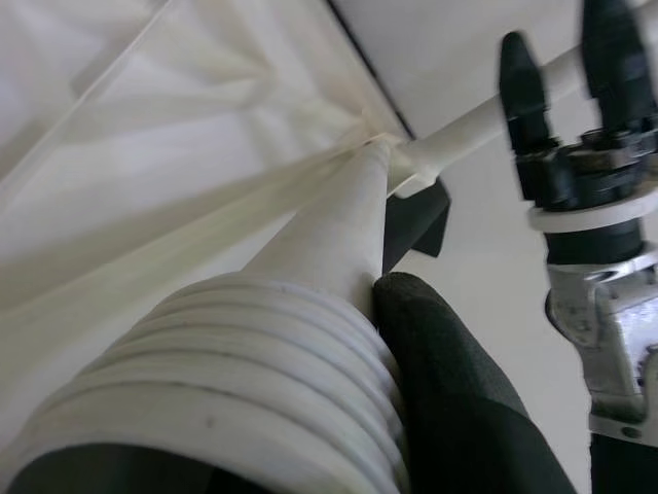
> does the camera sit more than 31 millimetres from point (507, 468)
yes
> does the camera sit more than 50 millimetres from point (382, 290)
yes
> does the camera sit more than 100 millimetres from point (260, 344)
no
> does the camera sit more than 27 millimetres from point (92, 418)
yes
